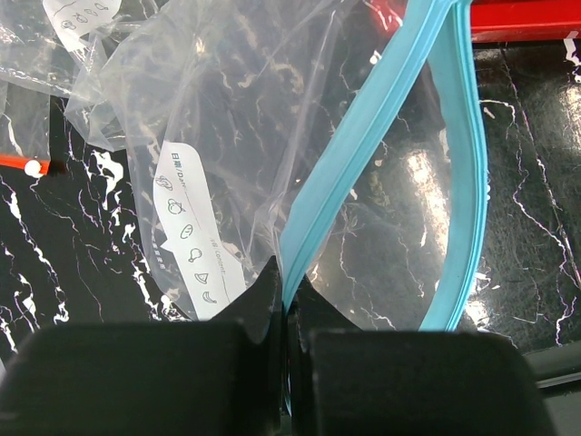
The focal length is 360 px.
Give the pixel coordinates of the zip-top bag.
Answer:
(227, 109)

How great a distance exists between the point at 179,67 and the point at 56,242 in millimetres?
229

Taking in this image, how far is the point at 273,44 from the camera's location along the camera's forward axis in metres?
0.284

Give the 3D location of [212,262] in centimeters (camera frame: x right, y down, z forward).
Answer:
(-7.2, 3.8, 32.4)

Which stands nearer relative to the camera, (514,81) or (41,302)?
(514,81)

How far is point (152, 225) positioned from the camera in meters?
0.338

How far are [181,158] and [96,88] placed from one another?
3.55 inches

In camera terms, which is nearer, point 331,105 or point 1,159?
point 331,105

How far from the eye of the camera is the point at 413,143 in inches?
11.30

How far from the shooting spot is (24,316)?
394mm

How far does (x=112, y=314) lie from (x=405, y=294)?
29.7 centimetres

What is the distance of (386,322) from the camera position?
1.031 feet

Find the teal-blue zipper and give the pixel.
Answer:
(363, 154)

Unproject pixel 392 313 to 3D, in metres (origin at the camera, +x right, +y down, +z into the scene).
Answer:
(0.089, 0.082, 0.312)

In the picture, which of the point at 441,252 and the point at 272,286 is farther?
the point at 441,252

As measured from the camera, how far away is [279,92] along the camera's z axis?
29.1 cm

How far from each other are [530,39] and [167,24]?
27.8 cm

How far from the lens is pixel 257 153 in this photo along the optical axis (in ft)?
0.986

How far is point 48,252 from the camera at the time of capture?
375mm
